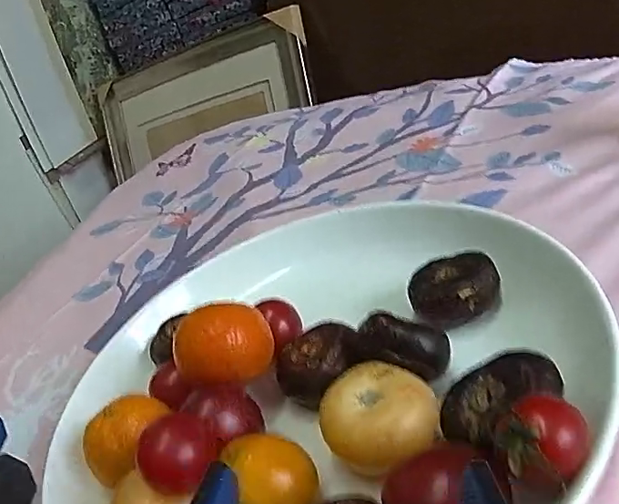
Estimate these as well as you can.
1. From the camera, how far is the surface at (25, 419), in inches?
Depth: 13.0 in.
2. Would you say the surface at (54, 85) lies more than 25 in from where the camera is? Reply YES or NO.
YES.
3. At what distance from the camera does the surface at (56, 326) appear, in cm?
Roughly 42.8 cm.
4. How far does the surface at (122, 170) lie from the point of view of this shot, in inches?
60.6 in from the camera.
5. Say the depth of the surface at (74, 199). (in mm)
1525 mm or so.
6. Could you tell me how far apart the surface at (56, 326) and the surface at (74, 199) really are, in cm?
121.5 cm
